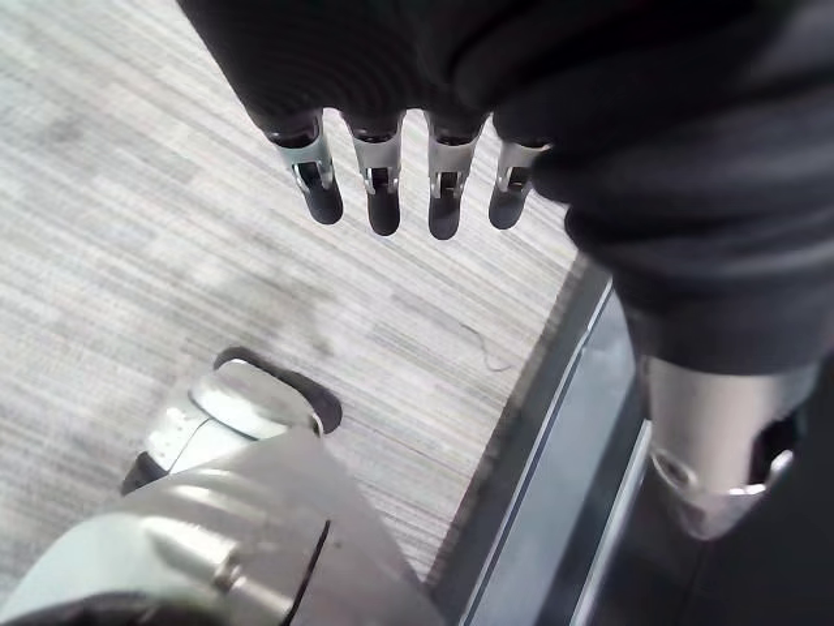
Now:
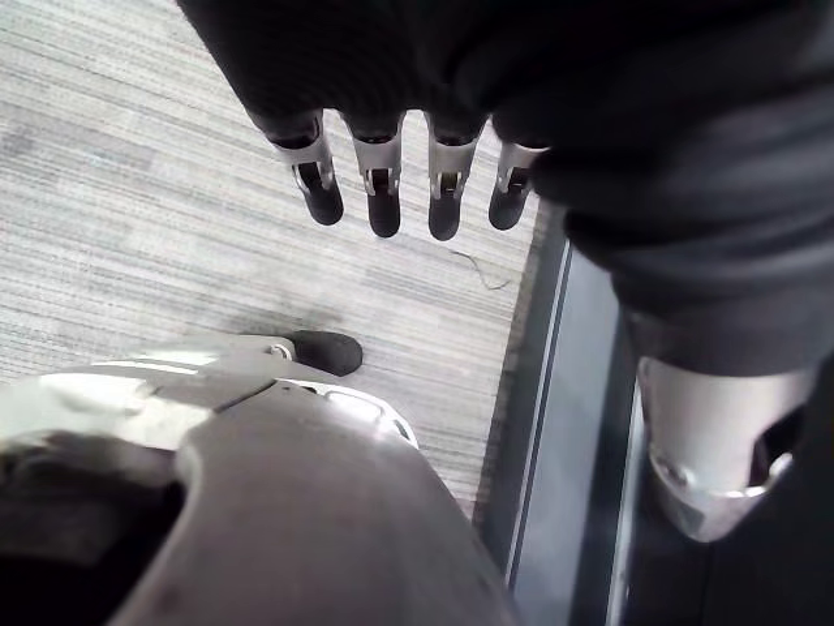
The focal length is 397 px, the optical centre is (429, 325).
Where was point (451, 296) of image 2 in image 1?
[451, 368]
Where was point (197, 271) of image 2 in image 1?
[208, 292]
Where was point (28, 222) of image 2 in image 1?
[56, 208]
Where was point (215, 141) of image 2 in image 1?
[259, 170]
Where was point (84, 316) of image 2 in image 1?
[86, 312]
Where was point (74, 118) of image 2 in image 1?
[129, 118]
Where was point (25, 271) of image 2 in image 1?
[41, 256]
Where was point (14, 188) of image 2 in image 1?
[52, 173]
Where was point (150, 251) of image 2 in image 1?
[168, 262]
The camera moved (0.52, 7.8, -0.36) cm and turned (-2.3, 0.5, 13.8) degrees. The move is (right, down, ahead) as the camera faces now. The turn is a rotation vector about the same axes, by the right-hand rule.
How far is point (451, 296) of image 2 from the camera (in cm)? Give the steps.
Same point in image 1: (451, 368)
Lens distortion: small
Corrected for the turn = (451, 368) rotated by (2.3, -0.5, -13.8) degrees = (455, 346)
Disparity in y = 346 - 296 = 50 px
Pixels from centre = 346 - 325 = 21 px
Depth = (focal length · move down - pixels from centre · move ahead) / disparity = (397 · 7.8 - 21 · (-0.36)) / 50 = (3096.6 - (-7.56)) / 50 = 3104.16 / 50 = 62.1 cm
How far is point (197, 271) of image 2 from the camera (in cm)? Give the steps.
Same point in image 1: (208, 292)
Lens distortion: small
Corrected for the turn = (208, 292) rotated by (2.3, -0.5, -13.8) degrees = (200, 330)
Disparity in y = 330 - 271 = 59 px
Pixels from centre = 330 - 325 = 5 px
Depth = (focal length · move down - pixels from centre · move ahead) / disparity = (397 · 7.8 - 5 · (-0.36)) / 59 = (3096.6 - (-1.8)) / 59 = 3098.4 / 59 = 52.5 cm
